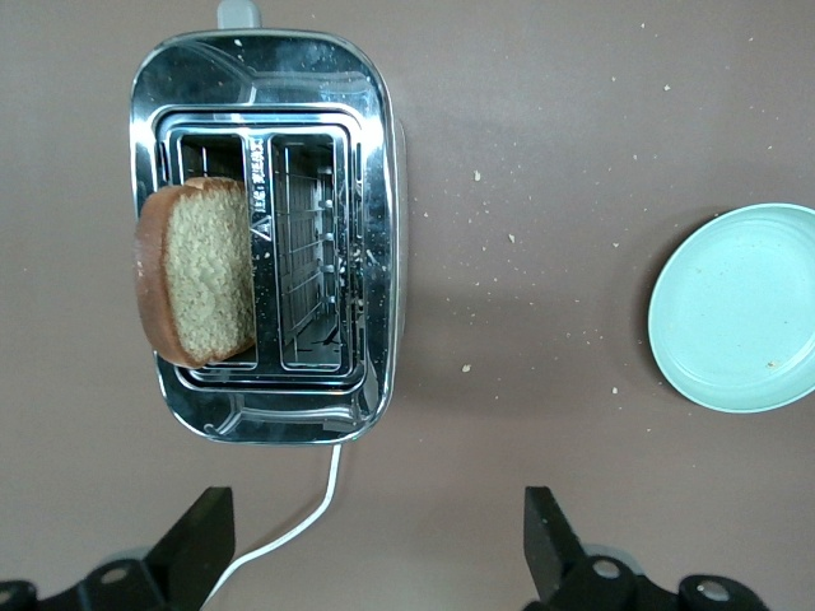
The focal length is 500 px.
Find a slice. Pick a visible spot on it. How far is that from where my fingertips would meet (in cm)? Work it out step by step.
Where the fingertips would meet: pixel (380, 497), depth ≈ 16.4 cm
Slice: pixel (194, 260), depth ≈ 26.2 cm
Ahead = object depth − fingertip depth = 26.2 − 16.4 = 9.8 cm
Right of the fingertips ≈ -10.6 cm
Down from the fingertips ≈ -8.9 cm
Distance = √(ahead² + right² + down²) = √(9.8² + (-10.6)² + (-8.9)²) = 17.0 cm
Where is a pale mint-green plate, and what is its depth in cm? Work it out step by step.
Position in the image: (731, 315)
Edge pixels: (731, 211), (731, 411)
Apparent size = 411 − 211 = 200 px
Physical size ≈ 19.4 cm
Distance from the camera = focal length × physical size ÷ apparent size = 500 × 19.4 ÷ 200 = 48.5 cm
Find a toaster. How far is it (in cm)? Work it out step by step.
Position in the image: (282, 111)
Edge pixels: (263, 29), (276, 444)
Apparent size = √((276 − 263)² + (444 − 29)²) = 415 px
Physical size ≈ 24.0 cm
Distance from the camera = focal length × physical size ÷ apparent size = 500 × 24.0 ÷ 415 = 28.9 cm
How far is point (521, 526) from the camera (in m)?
0.531
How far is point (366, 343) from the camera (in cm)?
29.7
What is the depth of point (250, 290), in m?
0.314
